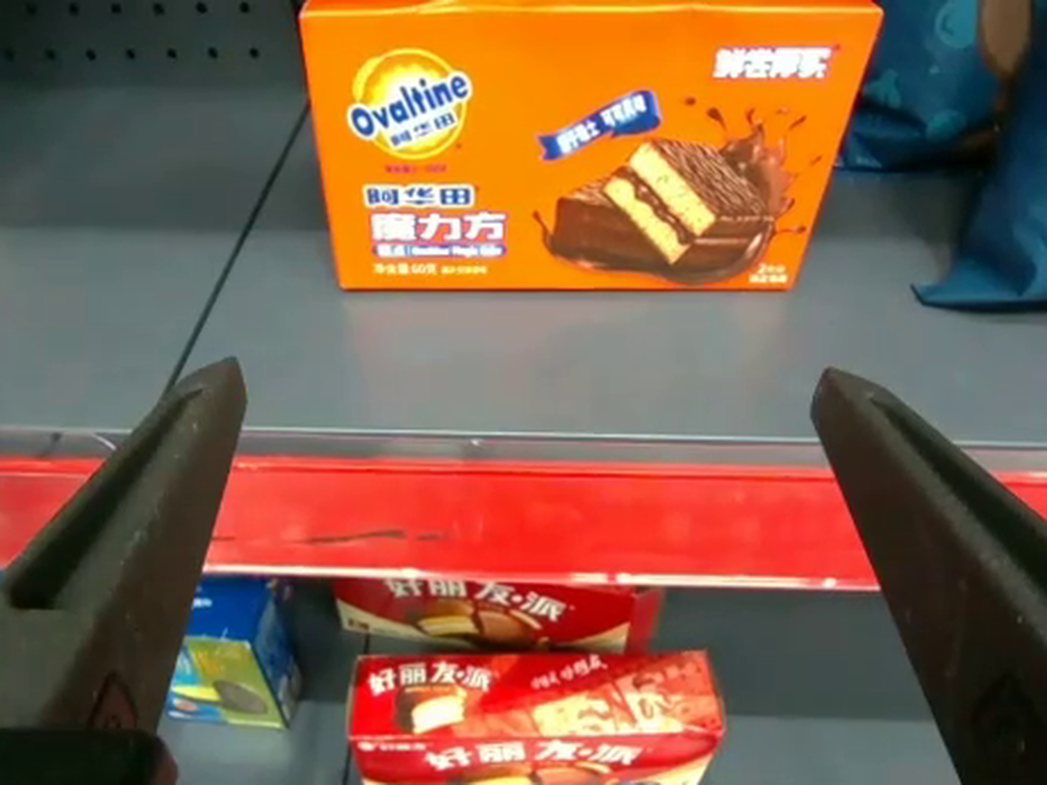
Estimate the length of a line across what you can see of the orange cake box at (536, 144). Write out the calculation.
Real span ≈ 18.2 cm
Endpoints: (319, 144), (836, 144)
Span in the image = 836 - 319 = 517 px
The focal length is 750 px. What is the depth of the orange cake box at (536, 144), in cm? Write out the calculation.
Distance = focal length · real span / span in the image = 750 · 18.2 / 517 = 26.4 cm
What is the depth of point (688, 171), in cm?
26.7
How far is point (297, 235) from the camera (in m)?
0.336
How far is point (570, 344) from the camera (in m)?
0.276
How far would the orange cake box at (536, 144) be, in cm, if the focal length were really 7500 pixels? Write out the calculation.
Distance = focal length · real span / span in the image = 7500 · 18.2 / 517 = 264.0 cm
